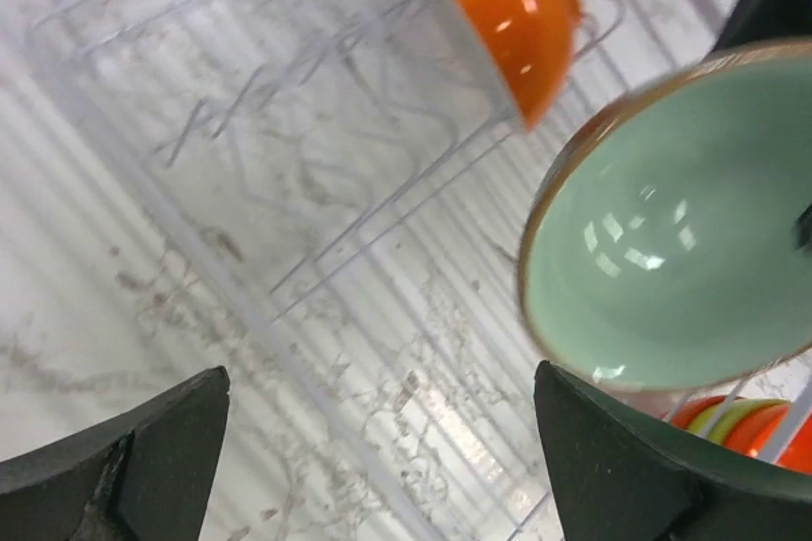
Suppose two copies of the pale green bowl @ x=666, y=275 slid sideways at the same speed in opposite directions. Which way, right or left, is the one that exits the photo first going?
Answer: Right.
Does hugging the right side of the frame give more or less clearance from the pale green bowl @ x=666, y=275 than hugging the left side?
Answer: Less.
